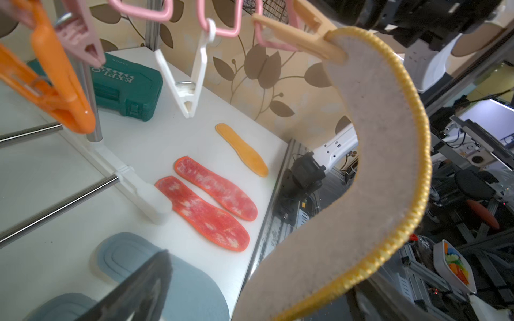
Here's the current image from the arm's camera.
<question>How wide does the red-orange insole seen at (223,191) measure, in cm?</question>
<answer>5.7 cm</answer>
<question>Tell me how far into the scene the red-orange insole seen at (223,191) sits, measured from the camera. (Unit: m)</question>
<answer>0.466 m</answer>
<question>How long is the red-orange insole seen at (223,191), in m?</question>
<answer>0.245 m</answer>
